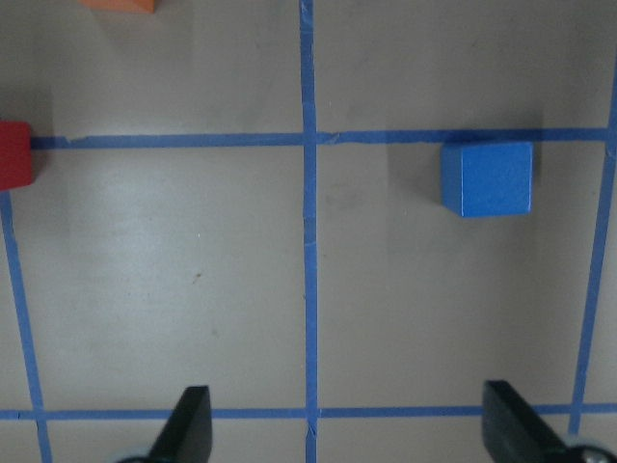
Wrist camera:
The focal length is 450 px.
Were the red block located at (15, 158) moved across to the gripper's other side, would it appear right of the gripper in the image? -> yes
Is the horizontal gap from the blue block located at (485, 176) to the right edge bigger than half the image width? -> no
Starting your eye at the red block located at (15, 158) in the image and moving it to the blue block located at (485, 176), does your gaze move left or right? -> right
